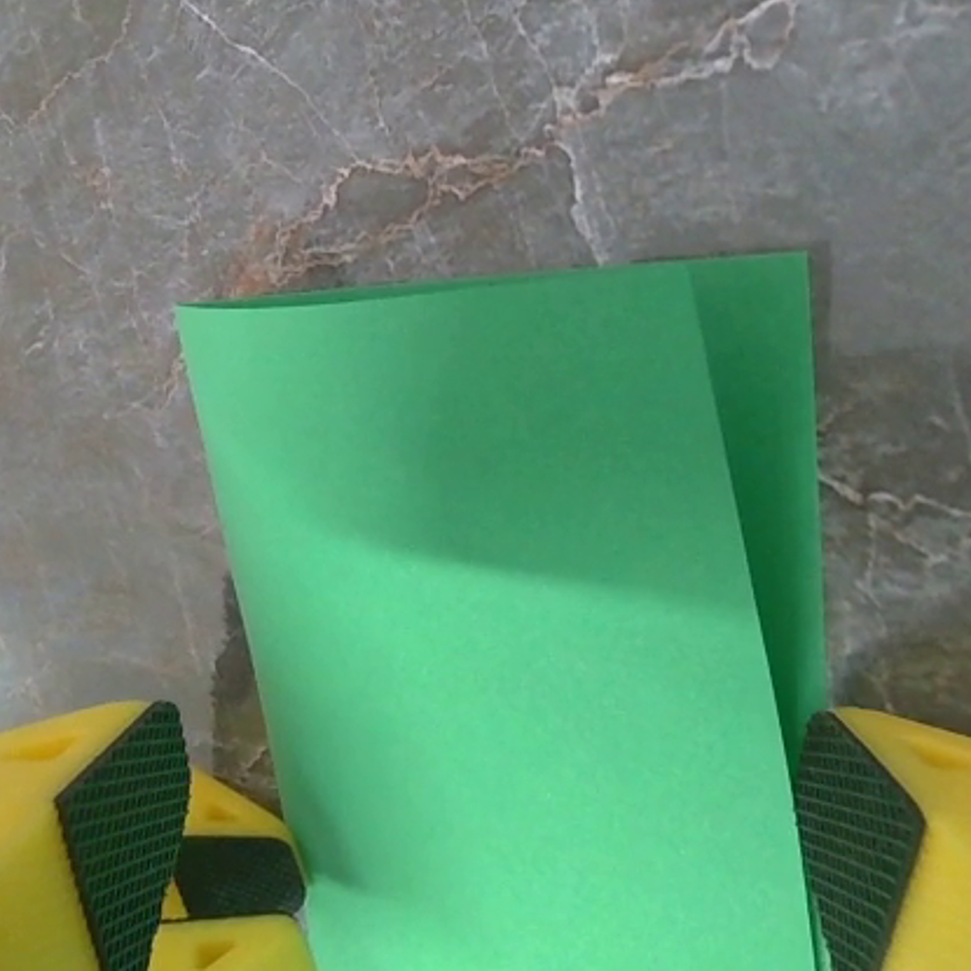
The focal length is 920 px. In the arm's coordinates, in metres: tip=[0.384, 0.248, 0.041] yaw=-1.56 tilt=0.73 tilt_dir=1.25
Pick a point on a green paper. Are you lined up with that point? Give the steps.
Green paper: pixel (508, 614)
Going straight down, the gripper lands at: (592, 675)
Offset right in the image ≈ -0.012 m
Offset up in the image ≈ 0.004 m
Image right, in the arm's axes = (cos(yaw), sin(yaw)) = (cos(-1.56), sin(-1.56)) = (0.011, -1.000)
Image up, in the arm's axes = (-sin(yaw), cos(yaw)) = (1.000, 0.011)
Move = offset right * image right + offset up * image up = -0.012 * (0.011, -1.000) + 0.004 * (1.000, 0.011) = (0.004, 0.012) m
Goal = tip + move = (0.384, 0.248) + (0.004, 0.012) = (0.388, 0.260) m
Distance to move = sqrt(0.004^2 + 0.012^2) = 0.013 m
Lined up (within 0.02 m)? 0.013 < 0.02, so yes
